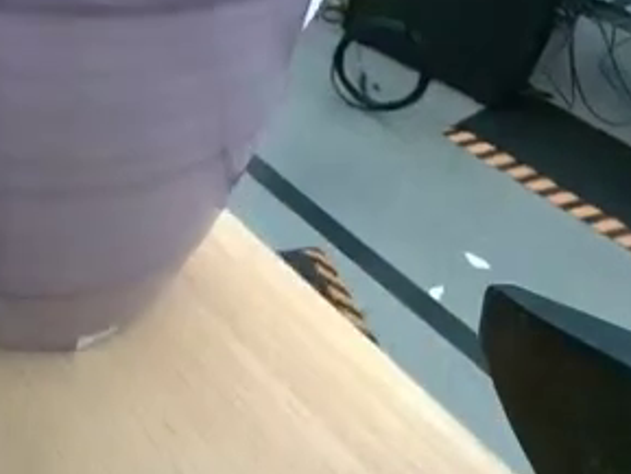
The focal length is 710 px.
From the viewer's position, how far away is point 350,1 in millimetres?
2251

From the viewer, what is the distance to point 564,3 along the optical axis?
2.25 meters

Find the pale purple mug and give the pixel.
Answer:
(29, 36)

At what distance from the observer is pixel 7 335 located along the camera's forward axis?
0.12m

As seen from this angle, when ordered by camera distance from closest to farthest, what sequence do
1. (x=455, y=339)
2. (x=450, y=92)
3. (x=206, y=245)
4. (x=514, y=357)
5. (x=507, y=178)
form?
1. (x=514, y=357)
2. (x=206, y=245)
3. (x=455, y=339)
4. (x=507, y=178)
5. (x=450, y=92)

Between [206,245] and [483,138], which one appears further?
[483,138]

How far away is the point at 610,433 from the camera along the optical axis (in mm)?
90

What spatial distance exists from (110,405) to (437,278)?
5.111 feet

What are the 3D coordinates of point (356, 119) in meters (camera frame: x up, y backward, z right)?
(0.338, -2.073, 0.109)

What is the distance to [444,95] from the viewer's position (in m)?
2.29

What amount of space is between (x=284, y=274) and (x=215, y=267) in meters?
0.02

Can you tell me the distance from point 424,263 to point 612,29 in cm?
125.2

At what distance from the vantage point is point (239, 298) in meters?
0.16

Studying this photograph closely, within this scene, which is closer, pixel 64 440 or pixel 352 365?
pixel 64 440

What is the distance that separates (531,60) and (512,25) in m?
0.13

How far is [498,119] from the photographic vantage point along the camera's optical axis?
225.5 cm

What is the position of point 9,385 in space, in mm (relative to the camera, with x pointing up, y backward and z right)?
(-28, -125, -56)

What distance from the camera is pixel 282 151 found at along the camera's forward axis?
1868 millimetres
